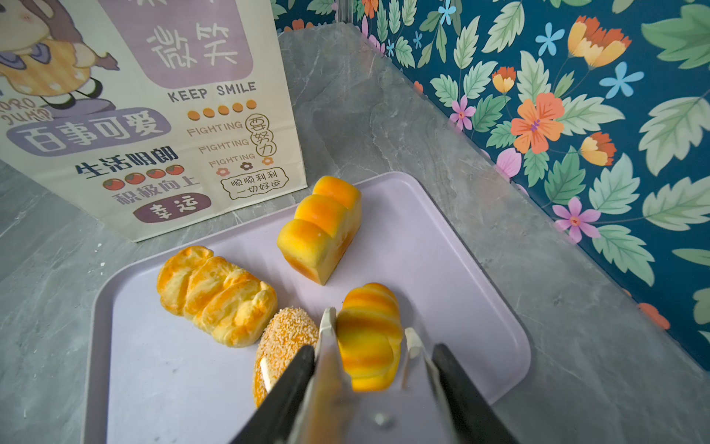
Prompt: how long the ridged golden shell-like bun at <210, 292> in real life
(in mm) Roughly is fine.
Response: 111 mm.

